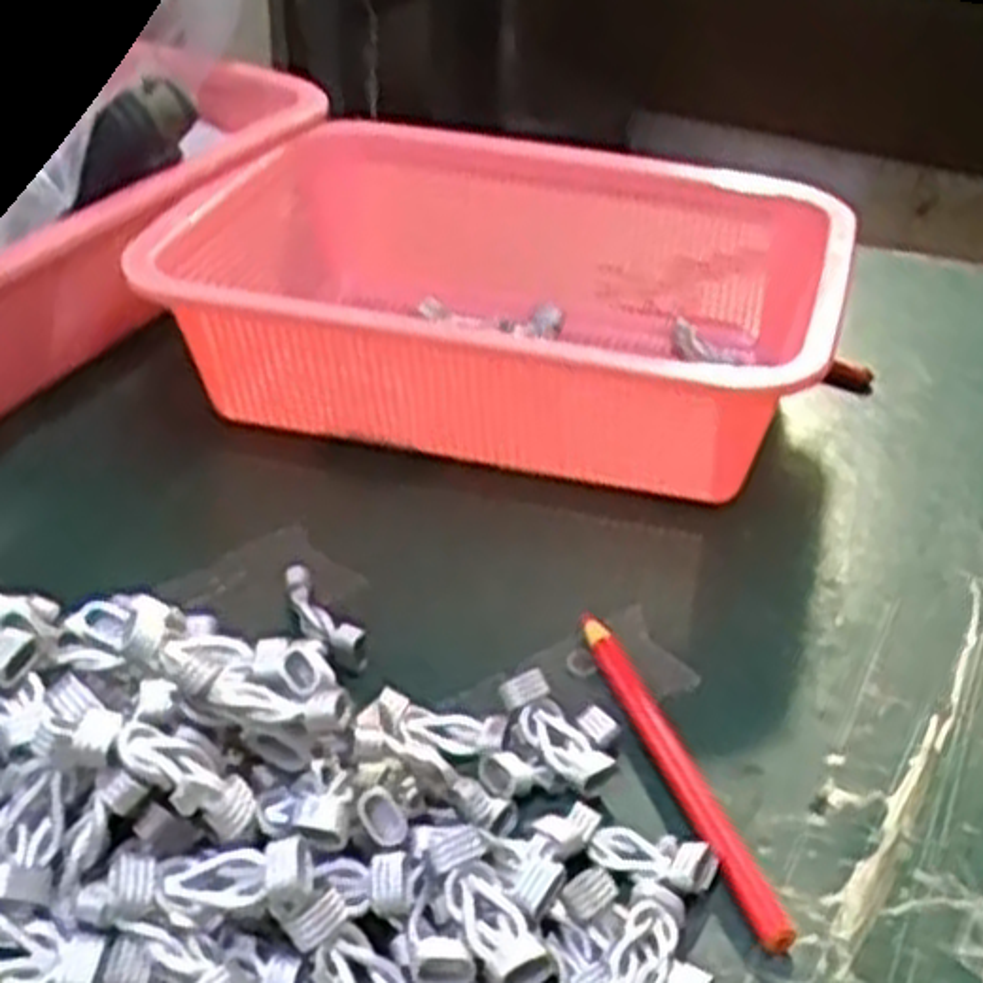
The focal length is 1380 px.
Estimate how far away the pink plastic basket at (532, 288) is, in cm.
58.9
